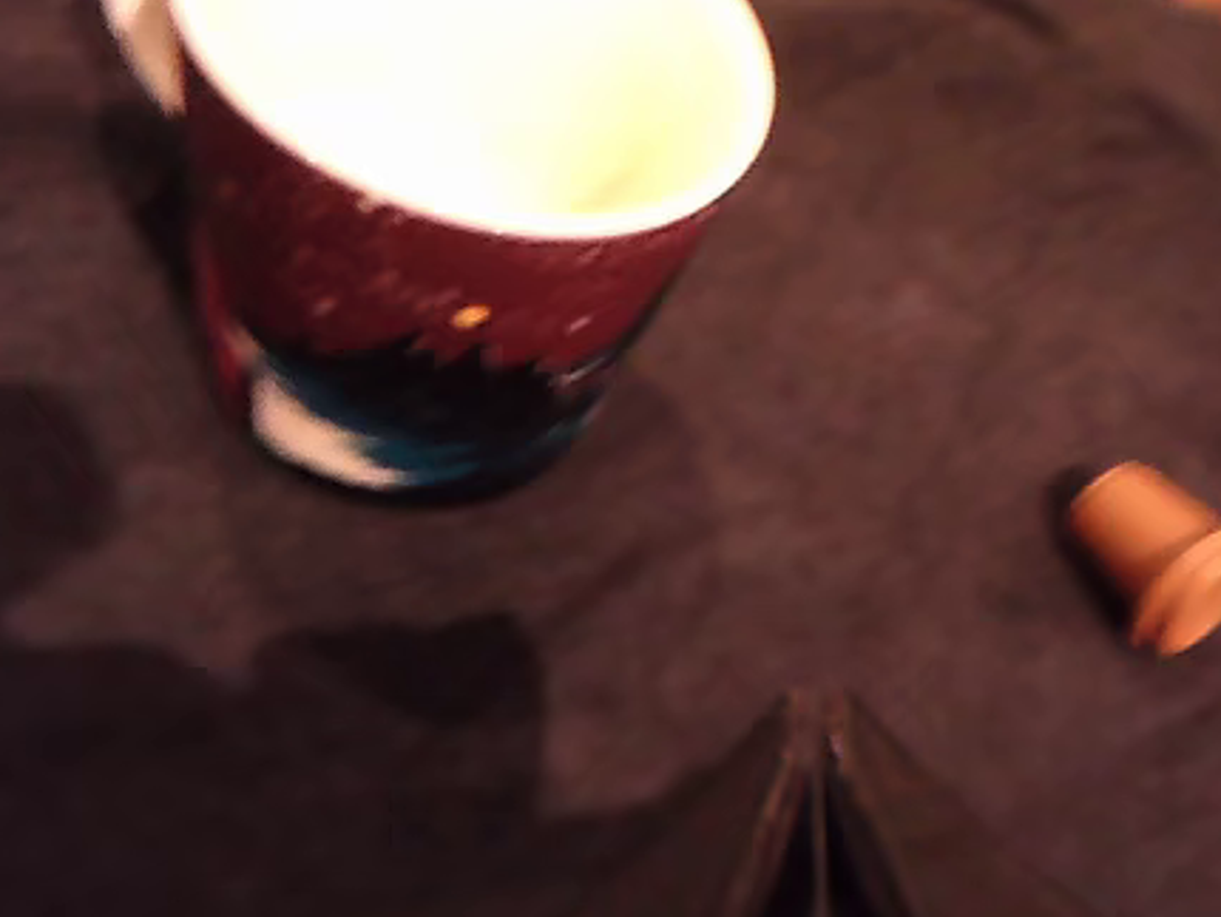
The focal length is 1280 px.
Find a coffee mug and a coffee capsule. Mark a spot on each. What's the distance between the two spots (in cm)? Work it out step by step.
Coffee mug: at (455, 126), depth: about 22.2 cm
Coffee capsule: at (1165, 555), depth: about 24.8 cm
Gap in the image plane: about 15.2 cm
Depth gap = 24.8 - 22.2 = 2.6 cm
Straight-line distance = sqrt(gap in the image plane^2 + depth gap^2) = sqrt(15.2^2 + 2.6^2) = 15.4 cm
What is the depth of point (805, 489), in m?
0.249
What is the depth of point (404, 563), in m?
0.211
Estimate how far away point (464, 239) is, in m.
0.159
